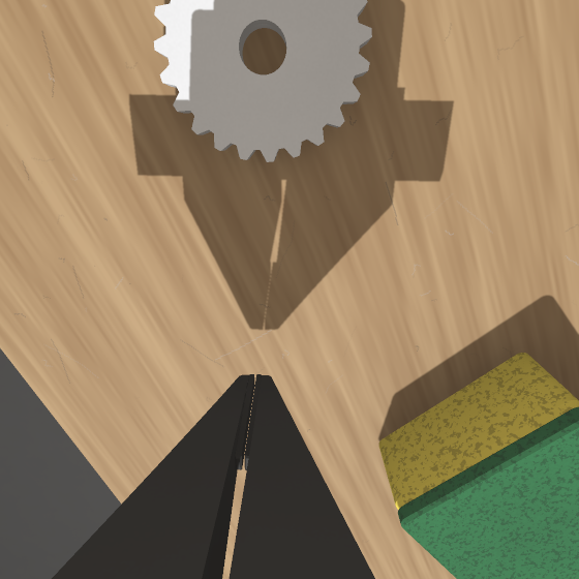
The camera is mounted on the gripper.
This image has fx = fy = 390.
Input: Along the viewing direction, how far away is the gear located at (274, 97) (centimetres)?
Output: Around 10.3 centimeters
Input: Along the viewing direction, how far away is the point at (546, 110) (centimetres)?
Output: Around 11.1 centimeters
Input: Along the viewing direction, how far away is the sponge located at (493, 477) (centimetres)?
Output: Around 11.3 centimeters
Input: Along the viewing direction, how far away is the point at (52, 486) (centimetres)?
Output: Around 98.7 centimeters
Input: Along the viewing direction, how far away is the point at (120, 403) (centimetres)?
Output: Around 14.9 centimeters
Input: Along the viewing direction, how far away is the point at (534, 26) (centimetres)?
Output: Around 10.3 centimeters
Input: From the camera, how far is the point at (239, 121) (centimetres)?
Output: Around 10.5 centimeters
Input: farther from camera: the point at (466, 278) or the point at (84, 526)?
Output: The point at (84, 526)
